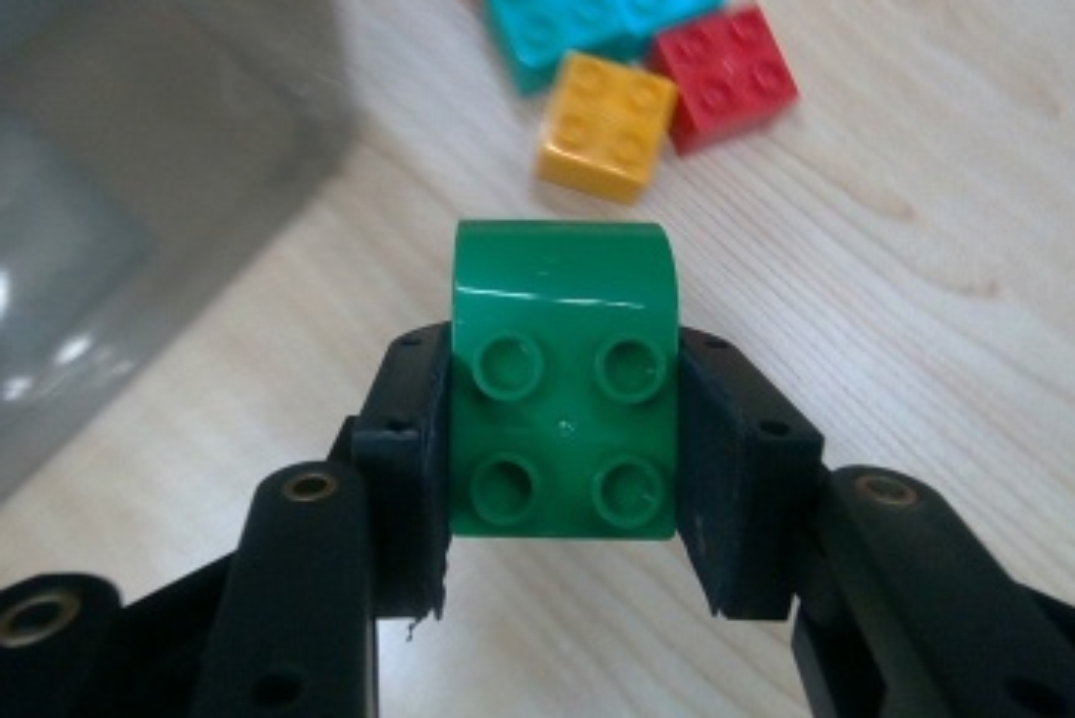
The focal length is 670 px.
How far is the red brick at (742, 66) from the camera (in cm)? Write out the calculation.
Actual size ~ 3.1 cm
Edges: (679, 91), (779, 53)
Size in the image = sqrt((779 - 679)**2 + (91 - 53)**2) = 107 px
Distance from the camera = focal length * actual size / size in the image = 670 * 3.1 / 107 = 19.4 cm
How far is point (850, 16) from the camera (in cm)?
20.9
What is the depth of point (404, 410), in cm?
8.0
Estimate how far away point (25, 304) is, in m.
0.19
